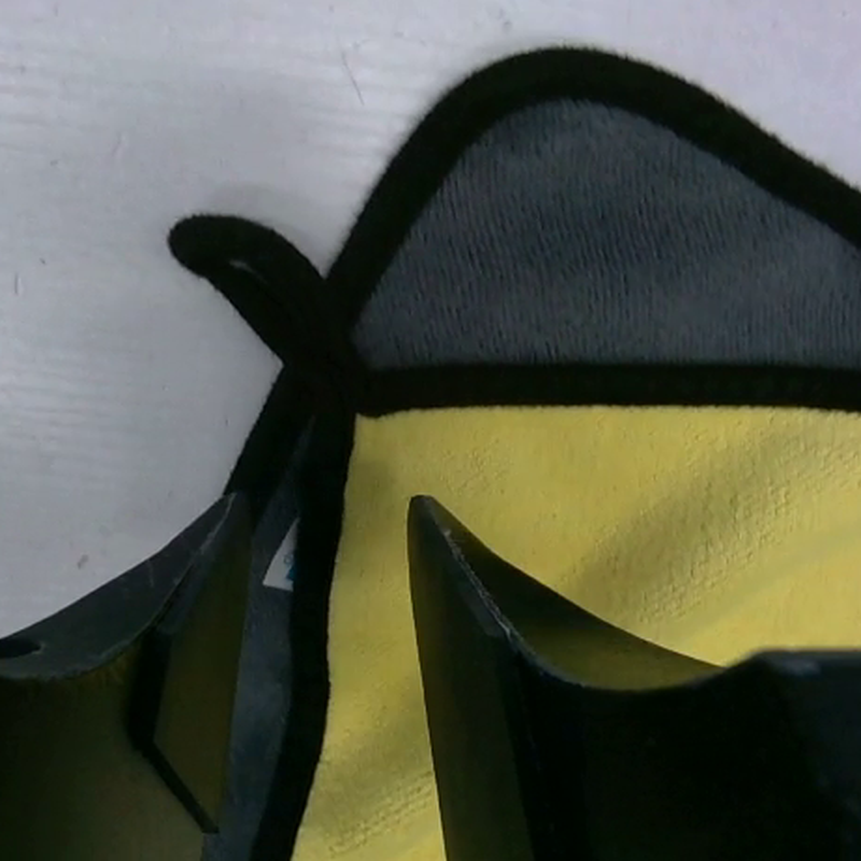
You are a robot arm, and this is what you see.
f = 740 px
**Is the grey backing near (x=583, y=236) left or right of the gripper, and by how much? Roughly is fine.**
Right 56 mm.

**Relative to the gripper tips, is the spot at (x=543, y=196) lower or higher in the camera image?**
Higher.

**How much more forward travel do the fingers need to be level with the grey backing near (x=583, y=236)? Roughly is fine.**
Approx. 52 mm.

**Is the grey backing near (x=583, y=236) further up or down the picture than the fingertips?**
Up.

